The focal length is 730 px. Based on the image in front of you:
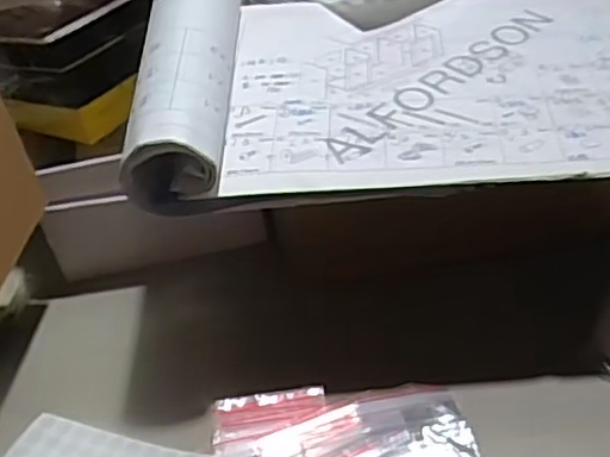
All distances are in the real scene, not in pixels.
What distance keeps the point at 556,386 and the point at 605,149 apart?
14.0 cm

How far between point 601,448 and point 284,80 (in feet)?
0.940

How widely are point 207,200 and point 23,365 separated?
20.0 centimetres

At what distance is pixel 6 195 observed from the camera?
44.5 centimetres

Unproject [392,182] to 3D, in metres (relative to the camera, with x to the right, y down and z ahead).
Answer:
(0.047, -0.024, 0.392)

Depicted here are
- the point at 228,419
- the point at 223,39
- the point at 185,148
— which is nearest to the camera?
the point at 185,148

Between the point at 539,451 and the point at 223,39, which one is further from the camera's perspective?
the point at 223,39

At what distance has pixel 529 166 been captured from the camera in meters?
0.387

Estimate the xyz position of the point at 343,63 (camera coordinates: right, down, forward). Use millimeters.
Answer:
(25, -107, 486)

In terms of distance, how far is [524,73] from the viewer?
0.461 m

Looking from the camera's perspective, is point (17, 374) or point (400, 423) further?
point (17, 374)

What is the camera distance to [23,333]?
0.520 meters

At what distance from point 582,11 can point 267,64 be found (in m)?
0.224

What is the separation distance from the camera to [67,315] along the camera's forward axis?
0.524 m

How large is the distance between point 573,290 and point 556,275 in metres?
0.015

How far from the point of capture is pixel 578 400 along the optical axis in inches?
16.18

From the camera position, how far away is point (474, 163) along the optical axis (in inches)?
15.49

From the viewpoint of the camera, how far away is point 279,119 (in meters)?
0.437

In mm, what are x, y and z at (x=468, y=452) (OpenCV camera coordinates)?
(89, 121, 389)

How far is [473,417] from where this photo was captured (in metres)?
0.405

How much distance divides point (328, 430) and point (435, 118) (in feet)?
0.621

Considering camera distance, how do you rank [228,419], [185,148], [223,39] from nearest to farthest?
[185,148] → [228,419] → [223,39]

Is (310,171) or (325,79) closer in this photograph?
(310,171)
